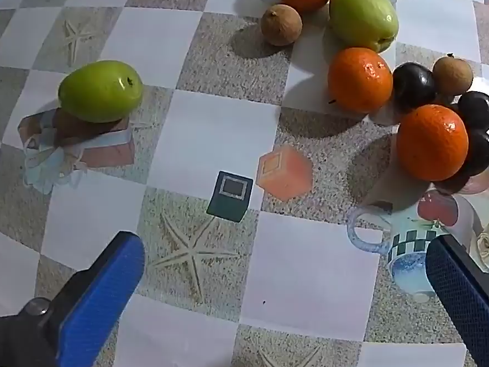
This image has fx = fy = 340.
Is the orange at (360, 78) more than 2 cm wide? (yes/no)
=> yes
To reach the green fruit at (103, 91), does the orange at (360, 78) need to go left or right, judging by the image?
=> left
